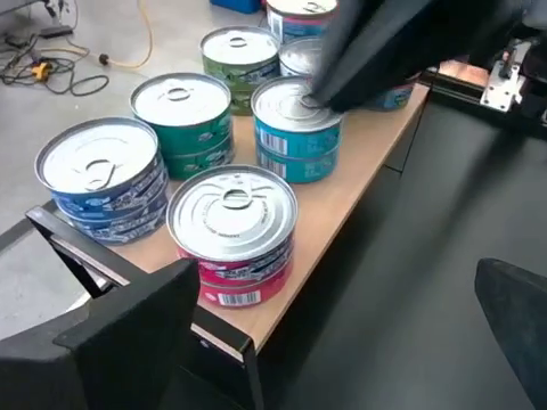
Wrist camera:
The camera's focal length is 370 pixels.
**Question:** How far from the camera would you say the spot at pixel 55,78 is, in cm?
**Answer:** It's 227.7 cm away.

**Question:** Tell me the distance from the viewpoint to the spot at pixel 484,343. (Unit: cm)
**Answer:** It's about 40.1 cm away.

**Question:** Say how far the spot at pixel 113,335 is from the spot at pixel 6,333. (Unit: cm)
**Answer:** roughly 154.4 cm

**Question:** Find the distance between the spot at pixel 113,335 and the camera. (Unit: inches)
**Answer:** Looks like 2.7 in.

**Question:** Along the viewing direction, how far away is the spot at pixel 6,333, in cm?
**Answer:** Its depth is about 129.2 cm.

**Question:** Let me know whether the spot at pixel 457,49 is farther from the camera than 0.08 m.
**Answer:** Yes

